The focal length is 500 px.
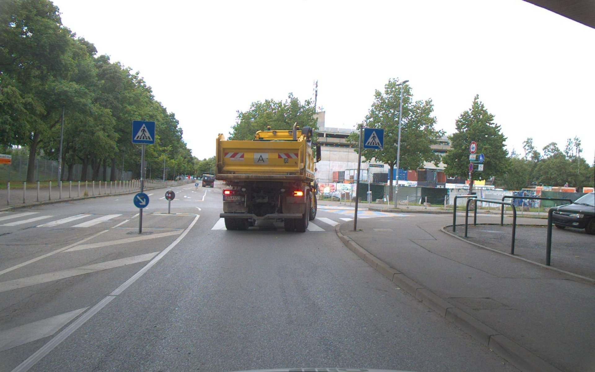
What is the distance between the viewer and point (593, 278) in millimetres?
7655

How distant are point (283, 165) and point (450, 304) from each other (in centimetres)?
862

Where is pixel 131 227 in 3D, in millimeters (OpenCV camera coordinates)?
(-5220, 1287, 15290)

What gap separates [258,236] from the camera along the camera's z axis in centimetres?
1349

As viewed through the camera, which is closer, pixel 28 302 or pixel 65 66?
pixel 28 302

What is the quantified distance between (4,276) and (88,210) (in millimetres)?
15033

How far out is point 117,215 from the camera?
19.7m

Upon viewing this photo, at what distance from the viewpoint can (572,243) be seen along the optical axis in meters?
13.4

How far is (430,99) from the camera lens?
4814 cm

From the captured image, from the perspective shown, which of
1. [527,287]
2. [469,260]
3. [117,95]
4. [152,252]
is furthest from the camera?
[117,95]

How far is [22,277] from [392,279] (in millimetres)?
5521

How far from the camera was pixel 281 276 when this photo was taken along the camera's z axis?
25.8ft

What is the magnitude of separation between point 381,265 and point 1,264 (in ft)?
20.6

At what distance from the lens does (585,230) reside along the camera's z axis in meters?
17.9

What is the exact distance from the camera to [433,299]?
6260 mm

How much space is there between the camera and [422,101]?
46588mm

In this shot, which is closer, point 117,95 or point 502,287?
point 502,287

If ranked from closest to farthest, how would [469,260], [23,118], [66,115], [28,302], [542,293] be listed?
1. [28,302]
2. [542,293]
3. [469,260]
4. [23,118]
5. [66,115]

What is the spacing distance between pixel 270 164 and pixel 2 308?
889 cm

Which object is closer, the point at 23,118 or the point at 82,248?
the point at 82,248

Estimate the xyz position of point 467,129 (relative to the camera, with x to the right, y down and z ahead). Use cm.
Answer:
(1633, -509, 4952)

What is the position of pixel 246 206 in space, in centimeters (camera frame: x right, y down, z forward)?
(-164, 67, 1463)

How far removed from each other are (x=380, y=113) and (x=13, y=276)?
1722 inches
